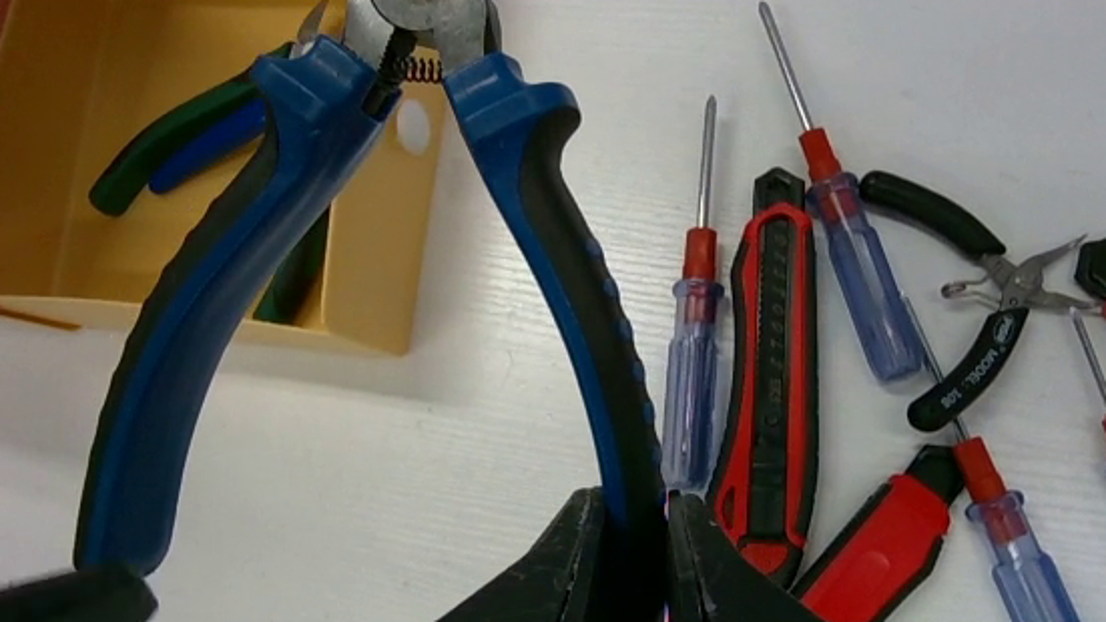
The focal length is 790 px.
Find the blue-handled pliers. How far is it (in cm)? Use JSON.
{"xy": [332, 97], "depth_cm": 13.1}
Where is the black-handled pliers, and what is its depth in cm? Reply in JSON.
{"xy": [908, 201], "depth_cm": 29.8}
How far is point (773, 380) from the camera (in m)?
0.294
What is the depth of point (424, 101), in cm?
33.4
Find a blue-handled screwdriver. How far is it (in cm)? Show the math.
Pixel: (872, 293)
Opposite edges: (808, 199), (856, 180)
Apparent size = √((856 − 808)² + (199 − 180)²) = 52 px
Real size ≈ 1.9 cm
Depth = focal length × real size / apparent size = 790 × 1.9 / 52 = 28.9 cm
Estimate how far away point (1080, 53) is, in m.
0.302
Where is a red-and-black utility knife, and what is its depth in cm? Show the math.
Pixel: (759, 494)
Opposite edges: (732, 371), (816, 381)
Apparent size = √((816 − 732)² + (381 − 371)²) = 85 px
Real size ≈ 3.1 cm
Depth = focal length × real size / apparent size = 790 × 3.1 / 85 = 28.8 cm
